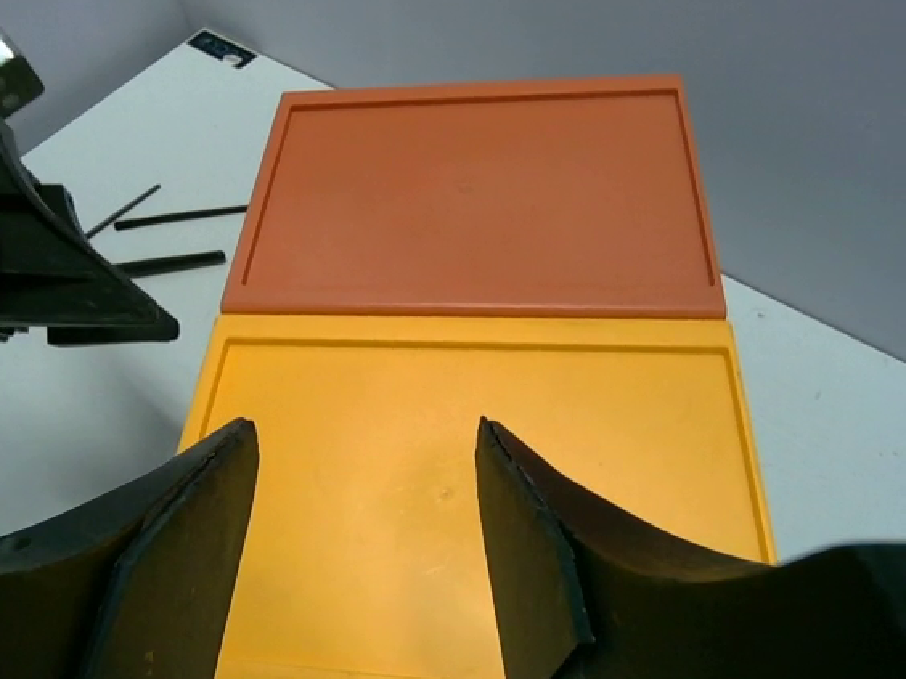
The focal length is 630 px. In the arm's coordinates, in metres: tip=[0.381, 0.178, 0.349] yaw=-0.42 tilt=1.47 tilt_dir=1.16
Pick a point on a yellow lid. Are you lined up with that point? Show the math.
Yellow lid: pixel (362, 622)
Spot straight below the gripper: (403, 556)
Offset right in the image ≈ -0.014 m
Offset up in the image ≈ -0.023 m
Image right, in the arm's axes = (cos(yaw), sin(yaw)) = (cos(-0.42), sin(-0.42)) = (0.913, -0.408)
Image up, in the arm's axes = (-sin(yaw), cos(yaw)) = (0.408, 0.913)
Move = offset right × image right + offset up × image up = -0.014 × (0.913, -0.408) + (-0.023) × (0.408, 0.913) = (-0.022, -0.015) m
Target = tip + move = (0.381, 0.178) + (-0.022, -0.015) = (0.359, 0.163) m
Length of the move = √((-0.022)² + (-0.015)²) = 0.027 m
Lined up (within 0.02 m)? 0.027 ≥ 0.02, so no
